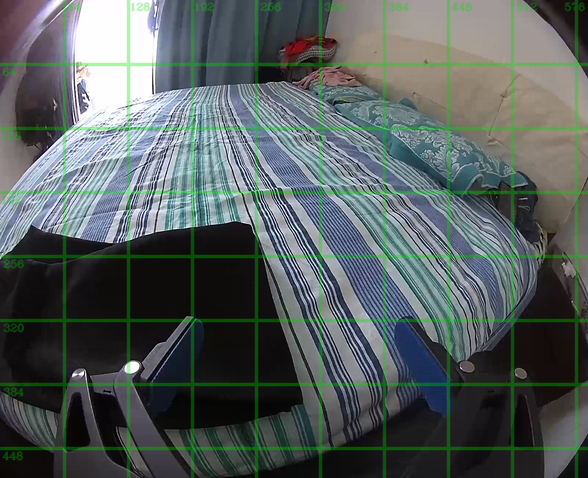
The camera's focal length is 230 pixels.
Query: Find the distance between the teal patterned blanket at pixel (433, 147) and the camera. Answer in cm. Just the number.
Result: 43.5
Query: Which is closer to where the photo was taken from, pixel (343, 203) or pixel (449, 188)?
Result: pixel (343, 203)
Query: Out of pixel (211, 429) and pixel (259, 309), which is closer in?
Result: pixel (211, 429)
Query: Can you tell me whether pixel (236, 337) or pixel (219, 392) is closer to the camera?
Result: pixel (219, 392)
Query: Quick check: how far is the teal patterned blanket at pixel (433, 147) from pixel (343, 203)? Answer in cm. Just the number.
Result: 34.2
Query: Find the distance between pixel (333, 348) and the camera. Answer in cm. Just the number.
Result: 17.5
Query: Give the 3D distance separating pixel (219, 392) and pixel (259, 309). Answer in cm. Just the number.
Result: 7.4
